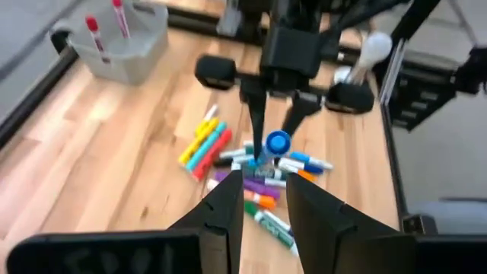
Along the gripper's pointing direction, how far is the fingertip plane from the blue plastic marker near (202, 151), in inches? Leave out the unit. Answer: 12.7
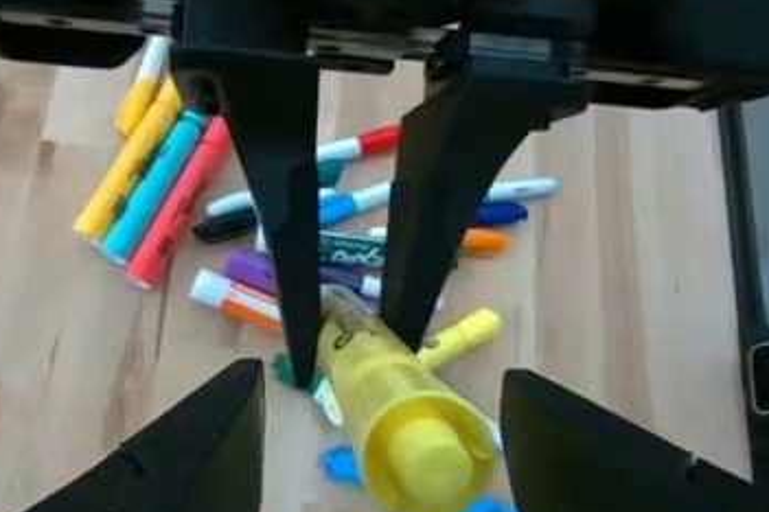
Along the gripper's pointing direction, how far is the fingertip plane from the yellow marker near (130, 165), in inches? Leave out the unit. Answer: 12.0
